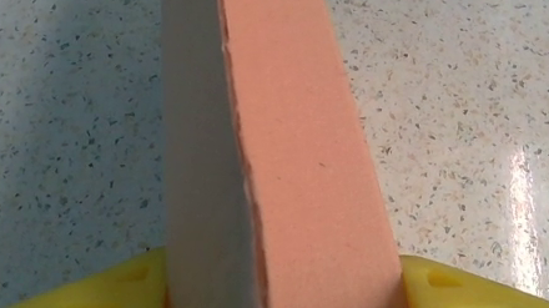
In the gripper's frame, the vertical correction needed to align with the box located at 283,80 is 1.3 inches up.
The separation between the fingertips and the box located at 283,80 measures 1.5 inches.
